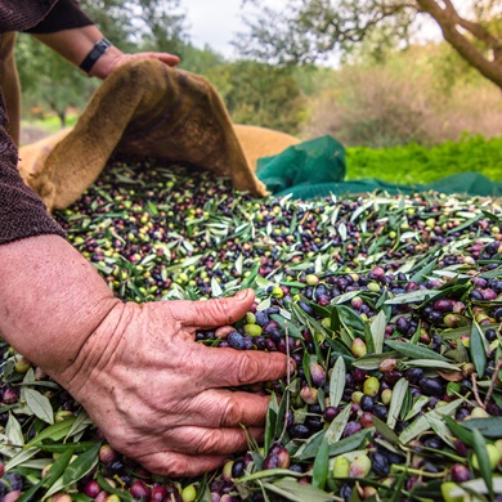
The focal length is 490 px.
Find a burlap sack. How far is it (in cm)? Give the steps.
Location: (148, 131)
Edge pixels: (19, 149), (295, 139)
Size in pixels = √((295 − 19)² + (149 − 139)²) = 276 px
Actual size ≈ 55.0 cm
Depth = focal length × actual size / size in pixels = 490 × 55.0 / 276 = 97.6 cm
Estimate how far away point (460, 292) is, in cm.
49.9
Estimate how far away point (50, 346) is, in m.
0.423
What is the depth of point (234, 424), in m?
0.456
